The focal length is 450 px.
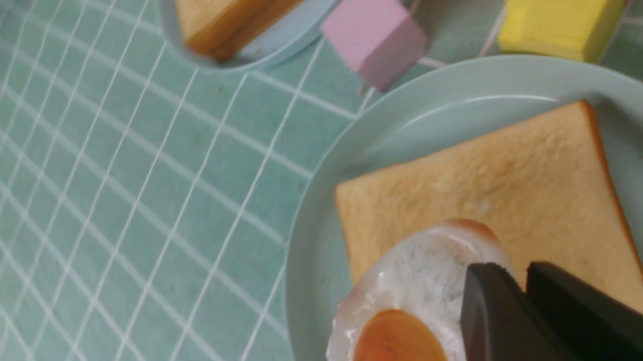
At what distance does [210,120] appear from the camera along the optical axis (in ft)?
1.045

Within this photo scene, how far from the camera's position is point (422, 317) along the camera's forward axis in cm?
13.0

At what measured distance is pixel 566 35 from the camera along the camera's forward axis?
6.84 inches

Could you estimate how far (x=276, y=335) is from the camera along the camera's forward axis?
25.5cm

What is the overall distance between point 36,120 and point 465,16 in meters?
0.427

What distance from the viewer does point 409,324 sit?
0.436ft

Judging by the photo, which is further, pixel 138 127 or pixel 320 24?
pixel 138 127

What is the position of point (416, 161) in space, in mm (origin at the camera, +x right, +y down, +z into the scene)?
(39, -13, 206)

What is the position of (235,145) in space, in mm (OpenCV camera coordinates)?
(-63, -29, 302)

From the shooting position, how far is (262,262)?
27.0cm

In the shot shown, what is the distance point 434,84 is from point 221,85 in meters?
0.166

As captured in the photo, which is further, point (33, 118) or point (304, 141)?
point (33, 118)

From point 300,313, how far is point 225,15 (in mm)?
178

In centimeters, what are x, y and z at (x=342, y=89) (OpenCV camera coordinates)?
(0.7, -5.7, 26.3)

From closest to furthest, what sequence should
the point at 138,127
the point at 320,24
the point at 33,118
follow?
the point at 320,24, the point at 138,127, the point at 33,118

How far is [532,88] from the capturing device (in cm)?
19.6

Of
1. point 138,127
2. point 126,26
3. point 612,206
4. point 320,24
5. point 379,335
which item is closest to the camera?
point 379,335

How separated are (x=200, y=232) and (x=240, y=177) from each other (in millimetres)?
48

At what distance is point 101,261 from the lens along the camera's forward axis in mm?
355

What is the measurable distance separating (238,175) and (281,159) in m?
0.035

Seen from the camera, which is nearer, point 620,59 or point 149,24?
point 620,59

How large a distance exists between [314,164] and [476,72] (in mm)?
103

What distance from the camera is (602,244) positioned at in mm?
161
